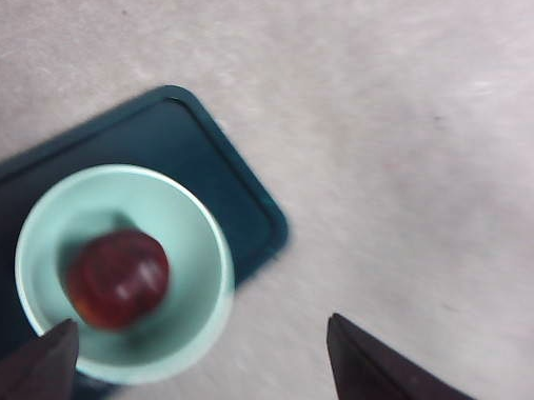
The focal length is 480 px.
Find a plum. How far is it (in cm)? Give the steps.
Position in the image: (118, 279)
Endpoints: (74, 307), (162, 249)
Size in pixels = sqrt((162 - 74)^2 + (307 - 249)^2) = 105 px
Actual size ≈ 6.4 cm
Depth = focal length * actual size / size in pixels = 480 * 6.4 / 105 = 29.3 cm
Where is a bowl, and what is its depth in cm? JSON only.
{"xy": [208, 238], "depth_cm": 30.5}
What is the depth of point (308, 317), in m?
0.363
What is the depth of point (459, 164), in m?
0.475
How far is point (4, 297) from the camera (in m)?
0.296
